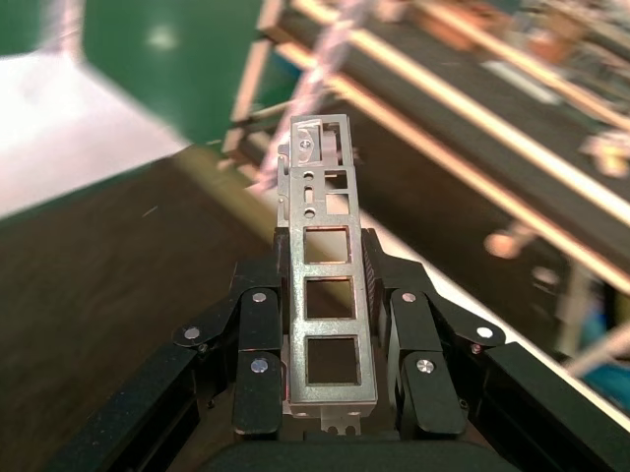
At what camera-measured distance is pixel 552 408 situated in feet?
0.28

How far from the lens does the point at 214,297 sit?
38.2 cm

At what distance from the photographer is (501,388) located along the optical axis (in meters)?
0.10

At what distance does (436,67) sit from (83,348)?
3.480ft

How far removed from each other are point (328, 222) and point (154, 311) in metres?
0.24

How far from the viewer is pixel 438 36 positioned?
4.327 ft

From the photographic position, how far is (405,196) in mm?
1401

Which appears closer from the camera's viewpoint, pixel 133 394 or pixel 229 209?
pixel 133 394

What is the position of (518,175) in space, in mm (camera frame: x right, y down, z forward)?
(428, -128, 916)

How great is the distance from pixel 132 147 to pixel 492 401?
655 mm

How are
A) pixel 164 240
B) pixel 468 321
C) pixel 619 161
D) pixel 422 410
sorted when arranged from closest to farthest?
pixel 422 410
pixel 468 321
pixel 164 240
pixel 619 161

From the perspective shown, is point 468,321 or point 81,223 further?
point 81,223

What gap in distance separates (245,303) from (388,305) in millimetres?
40

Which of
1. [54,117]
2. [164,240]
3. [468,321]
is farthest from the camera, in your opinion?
[54,117]

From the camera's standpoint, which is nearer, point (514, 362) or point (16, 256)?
point (514, 362)

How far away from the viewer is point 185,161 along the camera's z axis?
1.545ft

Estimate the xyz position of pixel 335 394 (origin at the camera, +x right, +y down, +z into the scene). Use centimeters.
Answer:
(0.6, 4.9, 13.1)

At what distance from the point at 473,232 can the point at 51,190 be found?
127.6 cm

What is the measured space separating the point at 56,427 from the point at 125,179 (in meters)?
0.24

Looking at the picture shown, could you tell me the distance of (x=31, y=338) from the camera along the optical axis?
0.980 feet

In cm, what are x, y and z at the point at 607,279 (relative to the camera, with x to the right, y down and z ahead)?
(60.8, 9.1, 90.3)

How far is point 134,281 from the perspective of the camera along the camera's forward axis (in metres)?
0.36

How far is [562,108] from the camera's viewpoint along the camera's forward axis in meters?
1.37
